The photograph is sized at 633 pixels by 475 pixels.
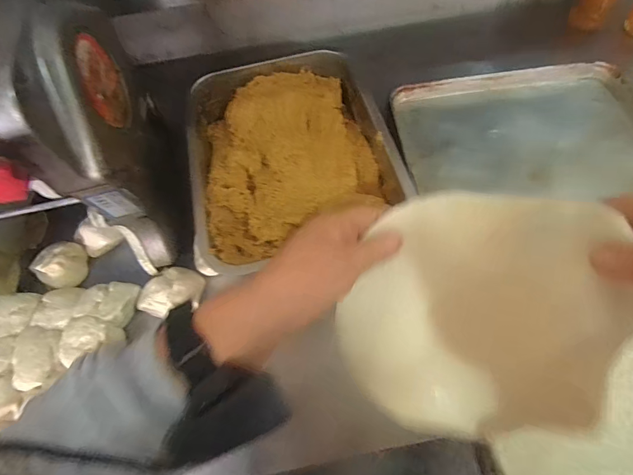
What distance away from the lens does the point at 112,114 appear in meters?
0.397

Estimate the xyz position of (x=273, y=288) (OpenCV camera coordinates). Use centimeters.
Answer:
(-2.9, 3.4, 25.9)

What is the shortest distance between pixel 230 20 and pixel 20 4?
54.9cm

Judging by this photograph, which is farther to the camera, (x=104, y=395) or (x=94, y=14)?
(x=94, y=14)

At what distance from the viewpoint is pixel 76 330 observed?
509 millimetres

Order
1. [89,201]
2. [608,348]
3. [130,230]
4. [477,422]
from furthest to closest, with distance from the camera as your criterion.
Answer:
[130,230]
[89,201]
[477,422]
[608,348]

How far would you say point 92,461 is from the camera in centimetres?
23.6

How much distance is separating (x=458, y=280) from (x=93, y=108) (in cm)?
36.2

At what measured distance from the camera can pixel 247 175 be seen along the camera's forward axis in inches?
20.19

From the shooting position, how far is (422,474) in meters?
1.108

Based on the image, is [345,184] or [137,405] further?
[345,184]

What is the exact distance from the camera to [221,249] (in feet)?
1.472

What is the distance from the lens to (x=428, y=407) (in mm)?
289

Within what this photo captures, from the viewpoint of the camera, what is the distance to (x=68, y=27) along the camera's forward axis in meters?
0.344

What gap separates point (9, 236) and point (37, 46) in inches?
14.98

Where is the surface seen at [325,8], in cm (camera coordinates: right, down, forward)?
(2.1, -49.8, 80.1)

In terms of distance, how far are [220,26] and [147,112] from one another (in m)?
0.364

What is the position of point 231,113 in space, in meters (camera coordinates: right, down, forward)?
(-0.128, -0.189, 0.569)

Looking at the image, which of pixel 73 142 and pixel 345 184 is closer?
pixel 73 142

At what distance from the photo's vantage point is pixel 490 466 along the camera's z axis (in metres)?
0.401

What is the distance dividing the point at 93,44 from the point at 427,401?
1.511 feet

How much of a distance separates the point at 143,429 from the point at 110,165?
24.8 cm

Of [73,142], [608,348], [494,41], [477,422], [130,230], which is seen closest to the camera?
[608,348]
